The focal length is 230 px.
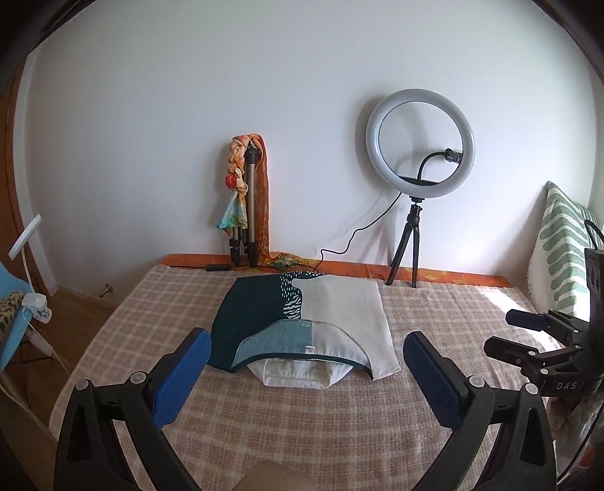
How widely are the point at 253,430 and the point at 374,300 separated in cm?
31.8

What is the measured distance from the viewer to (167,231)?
2.120 feet

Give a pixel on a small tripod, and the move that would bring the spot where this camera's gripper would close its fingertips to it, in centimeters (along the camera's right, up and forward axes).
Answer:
[412, 218], offset (26.8, 13.9, 39.6)

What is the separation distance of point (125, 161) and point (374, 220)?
785 millimetres

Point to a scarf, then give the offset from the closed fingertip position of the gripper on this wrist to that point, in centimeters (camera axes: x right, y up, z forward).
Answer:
[234, 213], offset (-17.2, 15.1, 42.0)

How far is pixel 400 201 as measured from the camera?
571 mm

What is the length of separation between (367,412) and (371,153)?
52.4cm

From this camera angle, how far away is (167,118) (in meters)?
0.47

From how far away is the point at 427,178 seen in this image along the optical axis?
52.0cm

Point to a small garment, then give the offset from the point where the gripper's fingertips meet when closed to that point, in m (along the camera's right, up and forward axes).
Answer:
[302, 321], offset (-0.002, -0.064, 0.238)

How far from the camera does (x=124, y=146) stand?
497 millimetres

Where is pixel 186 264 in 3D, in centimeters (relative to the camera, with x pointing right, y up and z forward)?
(-35.2, -1.2, 63.5)

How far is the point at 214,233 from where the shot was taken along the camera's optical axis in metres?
0.65

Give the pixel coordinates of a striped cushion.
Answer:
(566,242)

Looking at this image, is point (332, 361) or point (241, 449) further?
point (332, 361)

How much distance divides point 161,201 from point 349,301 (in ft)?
1.97

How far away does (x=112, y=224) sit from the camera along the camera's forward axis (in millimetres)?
638

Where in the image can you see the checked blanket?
(302, 416)

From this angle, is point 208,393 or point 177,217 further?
point 177,217

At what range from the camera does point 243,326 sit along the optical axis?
360 mm

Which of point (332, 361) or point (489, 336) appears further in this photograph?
point (489, 336)

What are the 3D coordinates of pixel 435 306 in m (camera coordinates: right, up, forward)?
(0.324, -0.113, 0.504)
